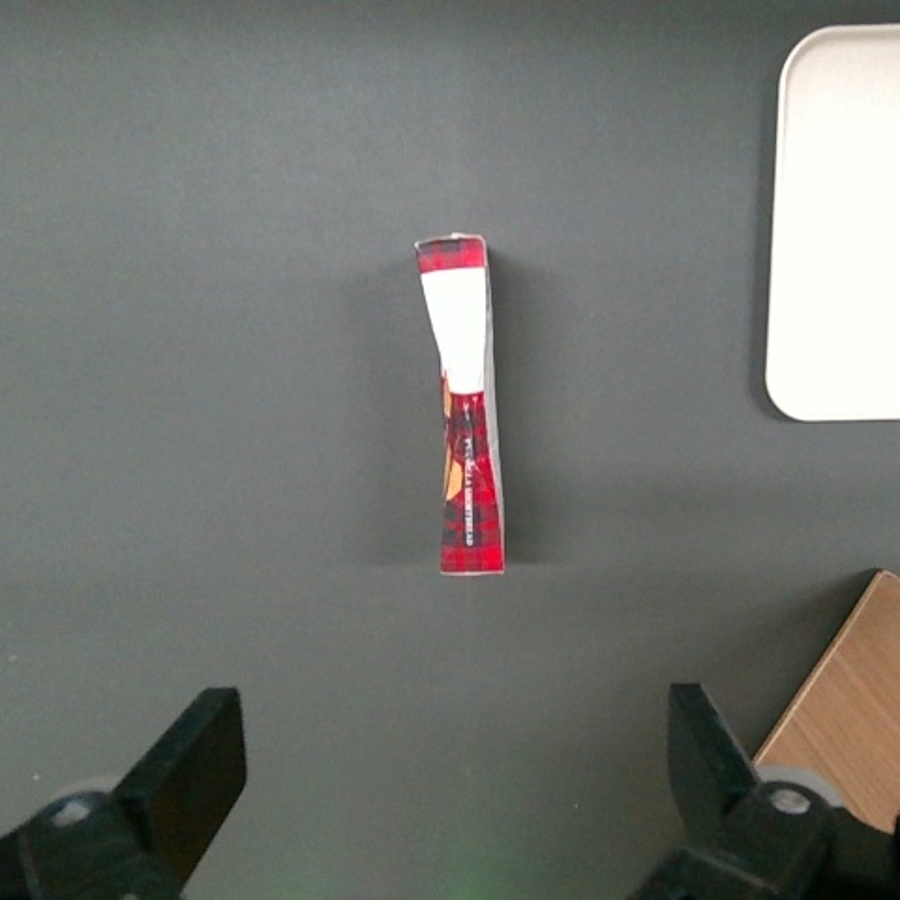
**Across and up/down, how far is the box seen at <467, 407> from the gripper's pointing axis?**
left: 0.3in / up: 1.5in

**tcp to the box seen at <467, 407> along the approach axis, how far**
11.2in

